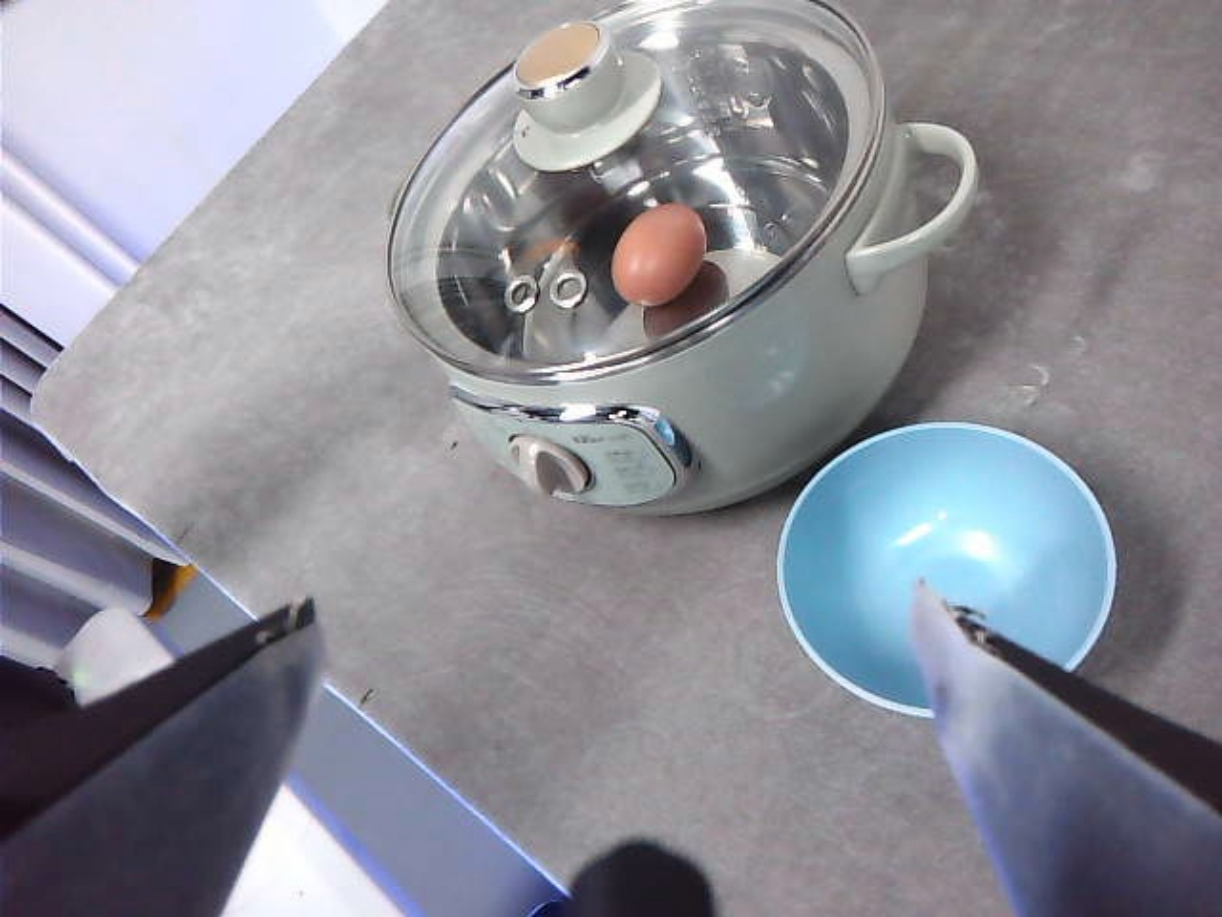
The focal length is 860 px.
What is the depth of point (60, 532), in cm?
158.7
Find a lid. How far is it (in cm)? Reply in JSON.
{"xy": [764, 115], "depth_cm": 42.7}
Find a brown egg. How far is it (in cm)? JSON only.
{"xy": [659, 255], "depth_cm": 42.6}
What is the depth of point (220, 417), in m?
0.641
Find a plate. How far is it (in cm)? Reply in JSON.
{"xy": [946, 564], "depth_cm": 36.8}
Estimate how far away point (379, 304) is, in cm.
63.7
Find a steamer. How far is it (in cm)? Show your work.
Pixel: (802, 402)
Opposite edges: (478, 438), (878, 57)
Size in the image = sqrt((878 - 478)^2 + (438 - 57)^2) = 552 px
Real size: about 23.5 cm
Depth = focal length * real size / size in the image = 860 * 23.5 / 552 = 36.6 cm
